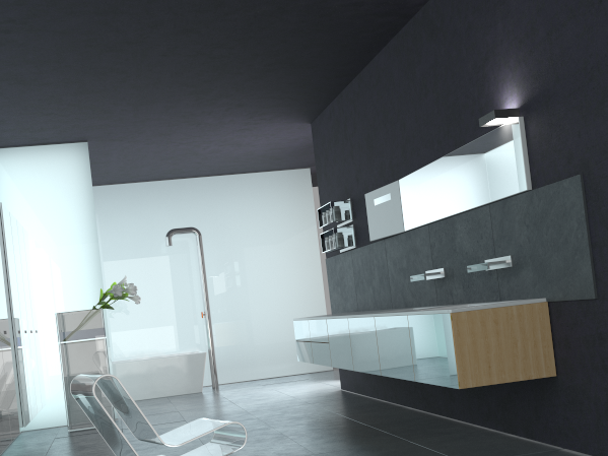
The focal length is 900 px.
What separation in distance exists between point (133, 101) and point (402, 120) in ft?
10.6

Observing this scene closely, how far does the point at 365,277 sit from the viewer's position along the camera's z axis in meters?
10.8

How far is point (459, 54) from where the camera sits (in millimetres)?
7609

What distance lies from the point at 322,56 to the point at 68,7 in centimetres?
307

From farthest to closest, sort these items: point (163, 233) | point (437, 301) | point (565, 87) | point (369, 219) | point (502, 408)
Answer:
1. point (163, 233)
2. point (369, 219)
3. point (437, 301)
4. point (502, 408)
5. point (565, 87)

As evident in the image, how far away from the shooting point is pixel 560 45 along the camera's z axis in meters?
5.99

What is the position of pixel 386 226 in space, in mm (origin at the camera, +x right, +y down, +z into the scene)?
(876, -7, 9655)

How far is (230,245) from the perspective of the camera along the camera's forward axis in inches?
644

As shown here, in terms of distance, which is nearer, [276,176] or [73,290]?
[73,290]

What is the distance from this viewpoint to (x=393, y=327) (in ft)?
24.7

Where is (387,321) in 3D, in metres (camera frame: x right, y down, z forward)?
(0.71, 0.80, 7.69)

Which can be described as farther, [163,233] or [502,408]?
[163,233]

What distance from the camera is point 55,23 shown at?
7.57 m

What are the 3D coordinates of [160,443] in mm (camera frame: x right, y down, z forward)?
(-1139, 1711, 7038)

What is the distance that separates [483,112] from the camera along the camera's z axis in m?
7.23

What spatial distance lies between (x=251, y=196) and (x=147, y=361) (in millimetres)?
3697

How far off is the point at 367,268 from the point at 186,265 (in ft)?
20.2

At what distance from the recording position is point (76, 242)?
12054 mm

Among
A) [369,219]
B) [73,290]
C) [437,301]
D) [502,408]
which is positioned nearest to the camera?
[502,408]

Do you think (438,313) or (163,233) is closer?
(438,313)

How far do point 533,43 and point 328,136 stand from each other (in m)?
5.80

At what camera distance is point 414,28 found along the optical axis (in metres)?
8.57

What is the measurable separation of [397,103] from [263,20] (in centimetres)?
178
